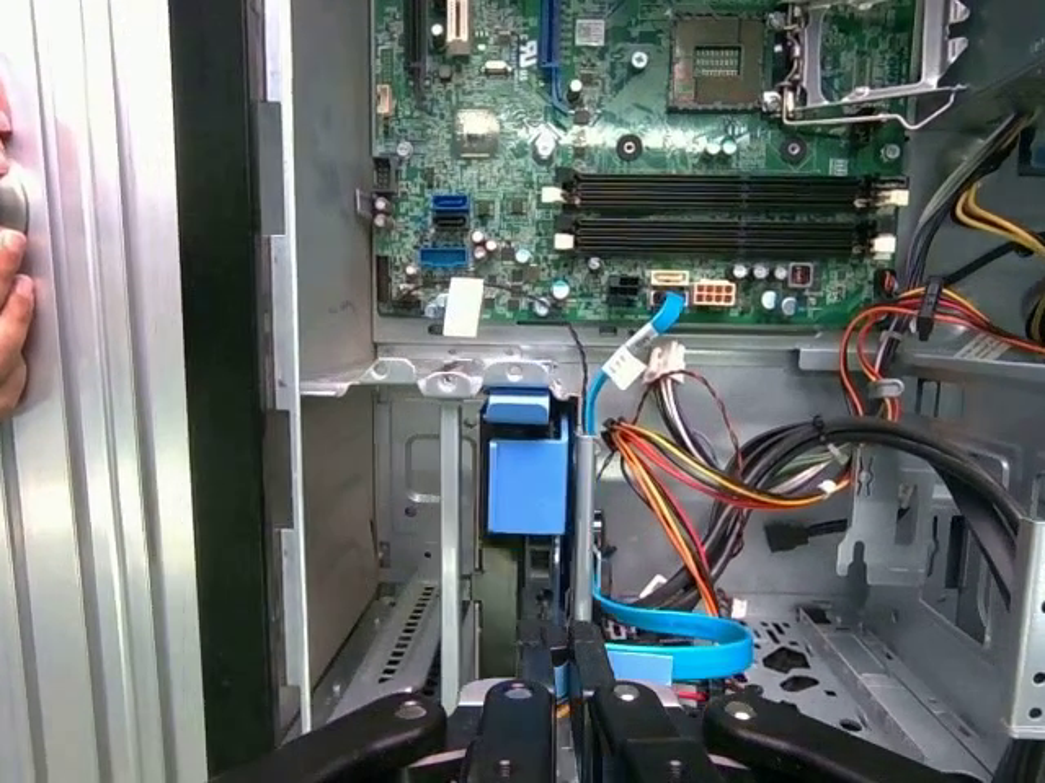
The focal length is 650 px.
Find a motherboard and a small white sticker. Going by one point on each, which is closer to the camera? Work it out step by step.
Motherboard: at (590, 155), depth: about 30.0 cm
Small white sticker: at (466, 289), depth: about 25.5 cm
Depths: 25.5 < 30.0
Closer: small white sticker
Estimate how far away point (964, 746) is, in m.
0.234
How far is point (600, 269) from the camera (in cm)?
30.5
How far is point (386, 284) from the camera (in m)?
0.305
